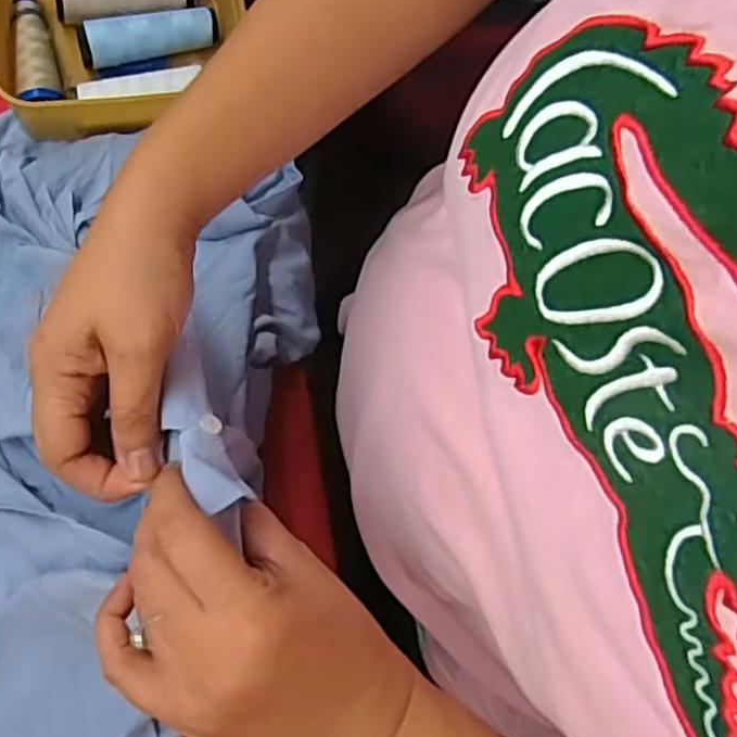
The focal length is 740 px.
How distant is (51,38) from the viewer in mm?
534

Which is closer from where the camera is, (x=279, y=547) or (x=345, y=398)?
(x=279, y=547)

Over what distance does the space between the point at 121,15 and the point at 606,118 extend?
0.47 metres

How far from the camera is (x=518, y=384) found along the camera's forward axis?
260 mm

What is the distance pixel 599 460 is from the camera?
242 millimetres

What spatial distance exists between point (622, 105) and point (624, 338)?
0.215ft

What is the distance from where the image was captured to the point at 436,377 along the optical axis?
1.157 ft

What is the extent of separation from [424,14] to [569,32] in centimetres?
13.9

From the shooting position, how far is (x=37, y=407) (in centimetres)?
31.4

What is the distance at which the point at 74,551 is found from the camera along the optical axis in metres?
0.44

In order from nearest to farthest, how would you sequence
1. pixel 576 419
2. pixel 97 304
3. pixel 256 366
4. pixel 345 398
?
pixel 576 419 < pixel 97 304 < pixel 345 398 < pixel 256 366

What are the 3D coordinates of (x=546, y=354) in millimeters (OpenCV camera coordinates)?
(52, -7, 248)

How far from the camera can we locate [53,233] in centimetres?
48.9

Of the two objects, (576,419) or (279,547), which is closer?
(576,419)

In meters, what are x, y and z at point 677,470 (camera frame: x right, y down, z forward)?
(0.080, 0.025, 0.227)

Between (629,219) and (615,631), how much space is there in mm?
117

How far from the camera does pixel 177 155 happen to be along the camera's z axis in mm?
323

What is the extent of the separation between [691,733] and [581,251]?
0.13 m

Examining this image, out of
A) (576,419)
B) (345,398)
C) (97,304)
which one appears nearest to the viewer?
(576,419)

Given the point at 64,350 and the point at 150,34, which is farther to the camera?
the point at 150,34

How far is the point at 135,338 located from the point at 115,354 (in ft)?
0.04

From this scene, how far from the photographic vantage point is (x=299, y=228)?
0.58 meters

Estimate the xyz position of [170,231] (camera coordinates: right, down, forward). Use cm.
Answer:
(-9.1, -6.3, 32.3)
